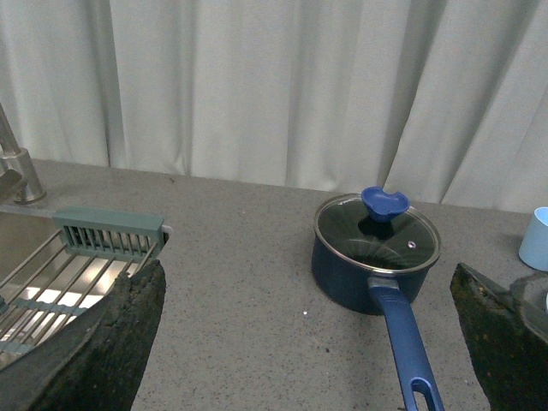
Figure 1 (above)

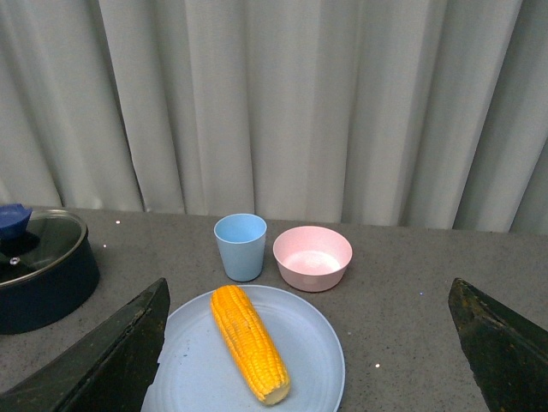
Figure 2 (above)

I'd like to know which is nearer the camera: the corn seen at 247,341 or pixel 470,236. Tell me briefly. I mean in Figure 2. Closer: the corn seen at 247,341
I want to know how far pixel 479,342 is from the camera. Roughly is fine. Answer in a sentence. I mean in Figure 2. That's 9 centimeters.
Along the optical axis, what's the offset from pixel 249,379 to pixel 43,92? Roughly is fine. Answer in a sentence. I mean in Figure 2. Pixel 43,92 is 26 centimeters farther back.
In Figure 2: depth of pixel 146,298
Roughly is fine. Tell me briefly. 9 centimeters.
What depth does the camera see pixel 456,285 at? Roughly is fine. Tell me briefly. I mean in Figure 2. Approximately 10 centimeters.
